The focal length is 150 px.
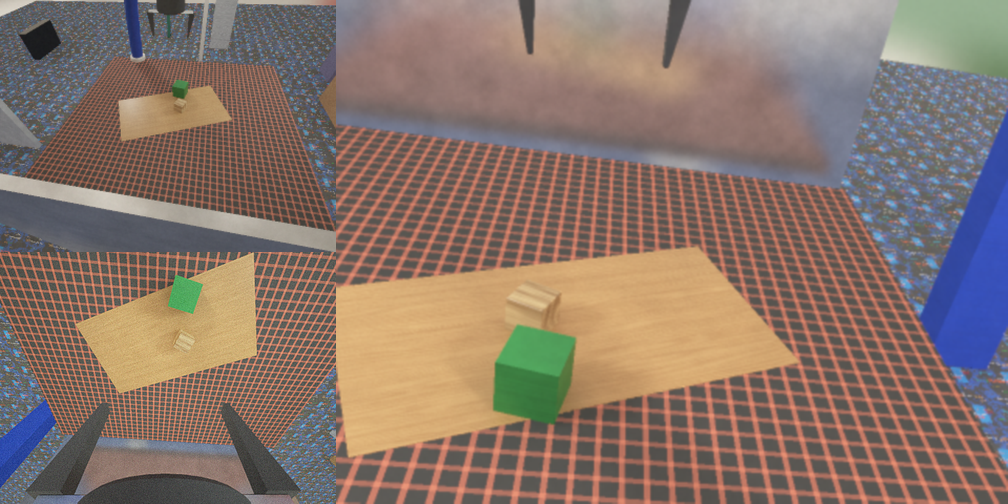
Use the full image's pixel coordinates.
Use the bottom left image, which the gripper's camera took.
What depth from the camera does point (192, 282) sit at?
0.289 metres

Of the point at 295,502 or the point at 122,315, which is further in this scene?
the point at 295,502

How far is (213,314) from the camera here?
0.372 metres

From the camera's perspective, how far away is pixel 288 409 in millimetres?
534

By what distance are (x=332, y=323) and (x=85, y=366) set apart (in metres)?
0.698

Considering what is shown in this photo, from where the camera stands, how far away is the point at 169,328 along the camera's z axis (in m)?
0.393

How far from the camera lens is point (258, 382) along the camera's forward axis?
47.6 cm

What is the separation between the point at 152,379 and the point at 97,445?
0.439m

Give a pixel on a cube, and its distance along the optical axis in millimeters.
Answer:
(183, 341), 368 millimeters

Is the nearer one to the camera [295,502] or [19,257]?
[19,257]

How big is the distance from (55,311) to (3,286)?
0.118 meters

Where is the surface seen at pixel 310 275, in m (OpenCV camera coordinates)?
(0.316, -0.230, 0.326)

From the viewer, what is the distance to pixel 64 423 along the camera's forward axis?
0.599 meters

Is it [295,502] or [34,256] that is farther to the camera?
[295,502]

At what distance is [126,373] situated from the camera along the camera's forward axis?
0.467 metres

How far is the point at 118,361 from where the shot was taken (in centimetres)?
44.6

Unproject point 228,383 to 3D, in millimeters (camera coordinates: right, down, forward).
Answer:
(199, 18, 480)

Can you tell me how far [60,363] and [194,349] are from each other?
415 mm
